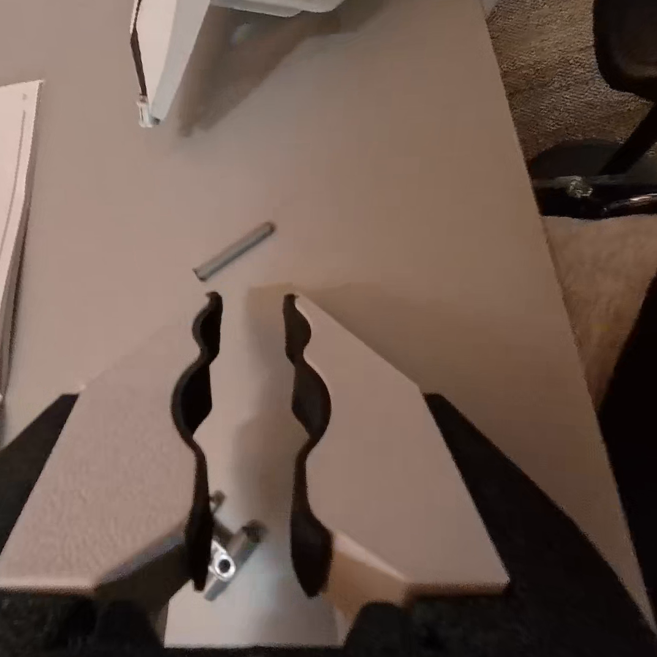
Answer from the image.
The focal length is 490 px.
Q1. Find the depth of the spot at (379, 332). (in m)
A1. Approximately 0.162 m.

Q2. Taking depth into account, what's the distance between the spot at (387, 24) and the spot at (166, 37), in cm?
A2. Approximately 8.0 cm.

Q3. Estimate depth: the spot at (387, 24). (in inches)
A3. Approximately 7.2 in.

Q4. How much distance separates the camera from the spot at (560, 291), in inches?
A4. Approximately 6.2 in.

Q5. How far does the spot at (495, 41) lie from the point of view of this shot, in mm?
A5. Approximately 994 mm.

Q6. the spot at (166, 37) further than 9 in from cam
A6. No.

